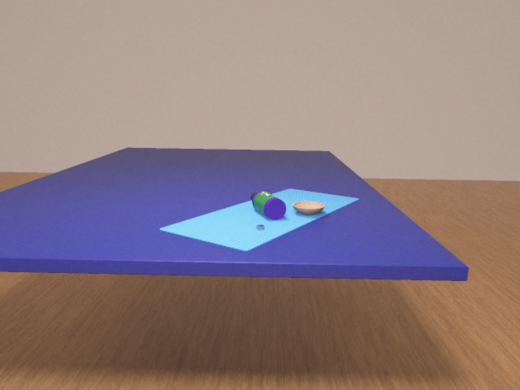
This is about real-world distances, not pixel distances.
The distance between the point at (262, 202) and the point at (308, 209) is 112 millimetres.
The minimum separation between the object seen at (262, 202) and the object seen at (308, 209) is 33 millimetres.
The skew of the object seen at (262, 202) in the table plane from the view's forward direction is 20°.
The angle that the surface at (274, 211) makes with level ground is 90°.
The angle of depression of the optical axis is 12°.
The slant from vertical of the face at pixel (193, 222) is 89°.
